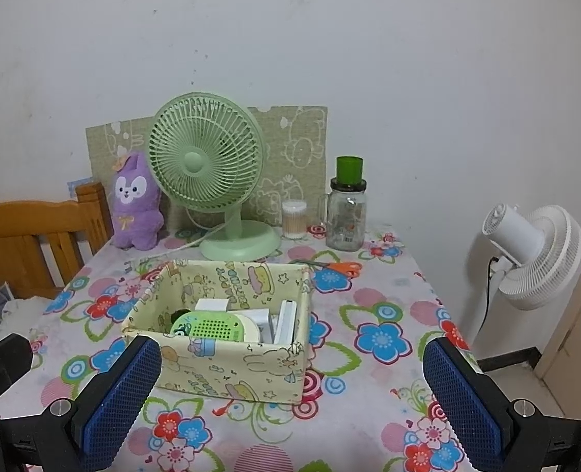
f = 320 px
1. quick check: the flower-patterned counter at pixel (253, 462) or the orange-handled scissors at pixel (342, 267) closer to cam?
flower-patterned counter
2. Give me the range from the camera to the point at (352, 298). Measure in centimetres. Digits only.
50
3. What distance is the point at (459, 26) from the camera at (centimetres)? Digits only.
57
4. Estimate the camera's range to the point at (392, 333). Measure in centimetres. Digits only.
42
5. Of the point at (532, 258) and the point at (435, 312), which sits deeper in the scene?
point at (532, 258)
